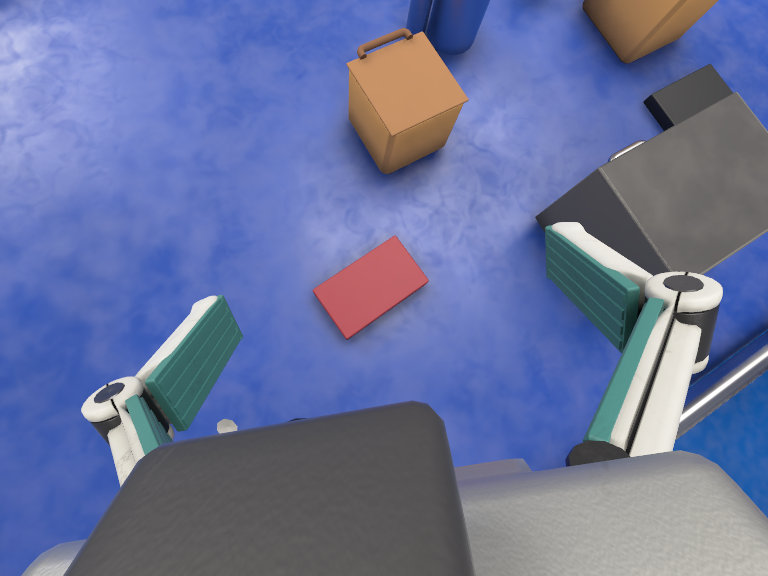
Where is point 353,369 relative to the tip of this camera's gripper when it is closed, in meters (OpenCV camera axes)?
(-0.035, 0.096, 0.266)

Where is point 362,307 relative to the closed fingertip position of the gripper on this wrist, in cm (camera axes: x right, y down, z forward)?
(-2.4, 2.4, 26.3)

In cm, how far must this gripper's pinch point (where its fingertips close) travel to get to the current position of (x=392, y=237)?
29.0

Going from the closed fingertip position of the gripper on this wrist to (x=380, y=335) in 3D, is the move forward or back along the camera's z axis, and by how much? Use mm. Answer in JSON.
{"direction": "forward", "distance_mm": 277}

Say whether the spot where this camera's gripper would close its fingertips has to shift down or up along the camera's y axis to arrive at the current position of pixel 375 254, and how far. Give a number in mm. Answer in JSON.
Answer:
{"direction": "up", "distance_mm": 38}

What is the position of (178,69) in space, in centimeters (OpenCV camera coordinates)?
(-26.7, -28.4, 49.2)

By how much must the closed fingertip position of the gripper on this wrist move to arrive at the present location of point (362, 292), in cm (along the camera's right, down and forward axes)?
(-2.5, 0.7, 26.7)

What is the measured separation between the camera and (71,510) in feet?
1.26

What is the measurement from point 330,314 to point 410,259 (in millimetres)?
115

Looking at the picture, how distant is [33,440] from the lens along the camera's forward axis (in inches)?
15.45

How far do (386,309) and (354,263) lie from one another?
66mm

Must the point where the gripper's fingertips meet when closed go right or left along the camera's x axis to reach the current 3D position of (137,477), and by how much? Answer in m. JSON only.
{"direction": "left", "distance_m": 0.023}

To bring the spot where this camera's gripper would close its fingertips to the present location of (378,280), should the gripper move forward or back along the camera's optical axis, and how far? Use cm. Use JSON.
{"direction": "forward", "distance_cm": 27.2}

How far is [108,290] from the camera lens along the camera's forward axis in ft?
1.41

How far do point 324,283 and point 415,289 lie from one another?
0.349 feet

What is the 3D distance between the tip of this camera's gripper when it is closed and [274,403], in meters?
0.31

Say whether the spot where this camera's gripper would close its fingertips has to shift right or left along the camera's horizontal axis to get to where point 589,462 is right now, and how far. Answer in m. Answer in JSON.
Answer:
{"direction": "right", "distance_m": 0.029}

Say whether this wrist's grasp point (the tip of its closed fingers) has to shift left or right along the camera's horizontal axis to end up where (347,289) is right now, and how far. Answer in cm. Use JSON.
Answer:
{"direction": "left", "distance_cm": 4.2}

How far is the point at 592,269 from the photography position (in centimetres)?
12.6

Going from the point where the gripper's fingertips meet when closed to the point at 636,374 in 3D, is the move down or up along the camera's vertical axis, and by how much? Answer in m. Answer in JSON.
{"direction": "down", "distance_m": 0.020}
